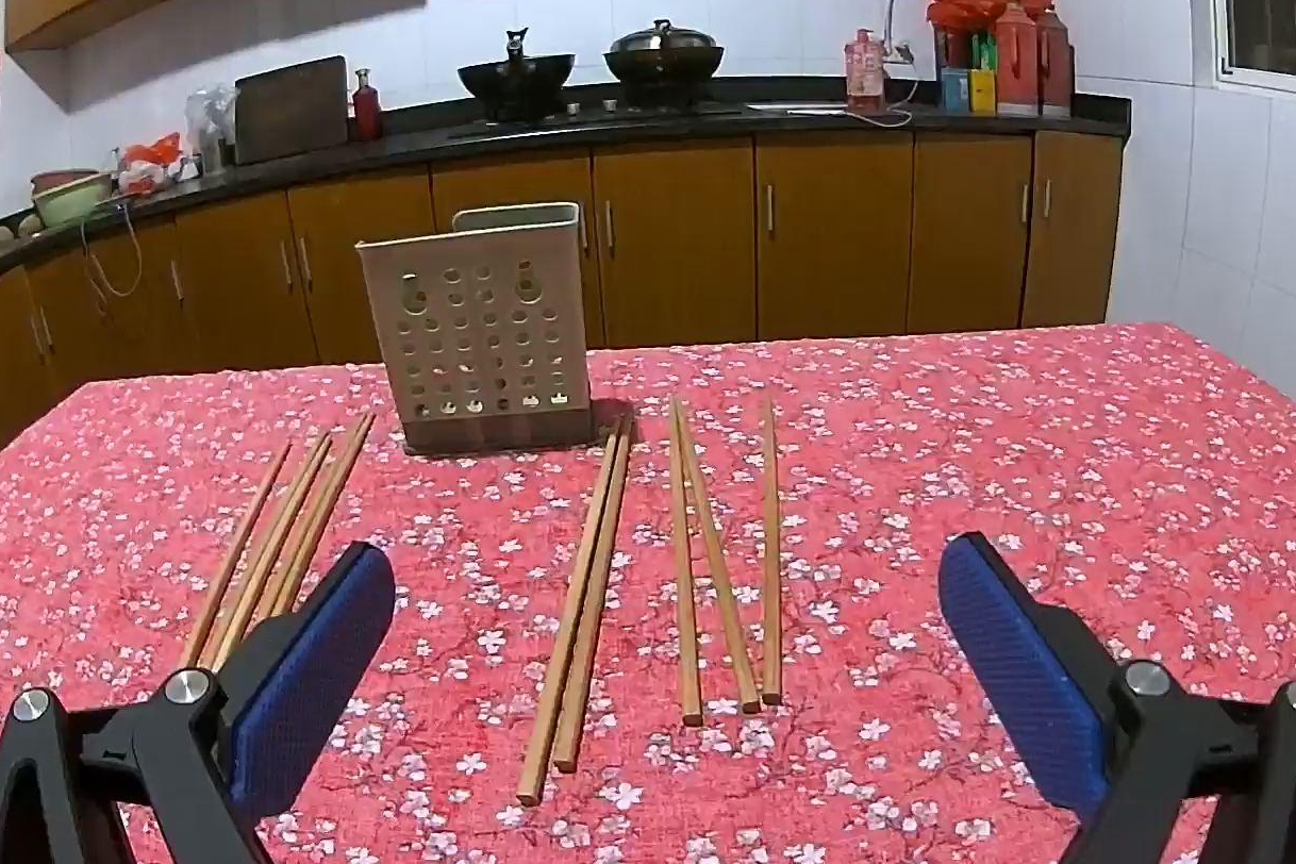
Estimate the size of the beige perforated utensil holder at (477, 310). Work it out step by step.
True size ≈ 15.8 cm
Opposite edges: (466, 212), (486, 450)
Size in the image = √((486 − 466)² + (450 − 212)²) = 239 px
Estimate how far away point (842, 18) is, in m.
1.90
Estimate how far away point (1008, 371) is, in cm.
49.2
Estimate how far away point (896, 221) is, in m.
1.59
